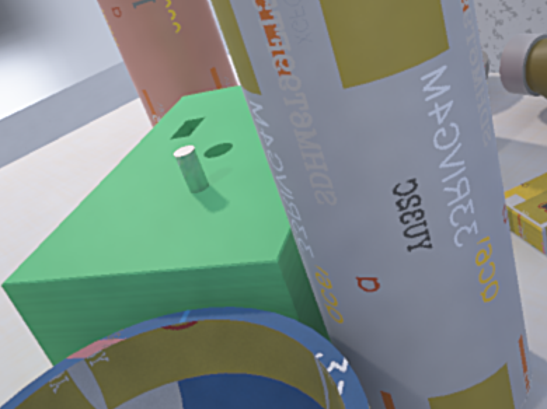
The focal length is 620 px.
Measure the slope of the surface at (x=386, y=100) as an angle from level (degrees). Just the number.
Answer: 90
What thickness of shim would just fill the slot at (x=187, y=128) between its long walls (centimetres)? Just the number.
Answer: 1.0
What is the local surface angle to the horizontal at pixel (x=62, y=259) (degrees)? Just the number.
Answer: 0
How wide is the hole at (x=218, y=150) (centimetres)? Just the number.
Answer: 1.2
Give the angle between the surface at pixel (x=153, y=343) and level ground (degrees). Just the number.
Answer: 88
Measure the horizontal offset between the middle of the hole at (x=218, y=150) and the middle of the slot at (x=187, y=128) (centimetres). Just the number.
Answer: 3.9
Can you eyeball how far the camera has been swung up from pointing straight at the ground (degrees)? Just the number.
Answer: 62
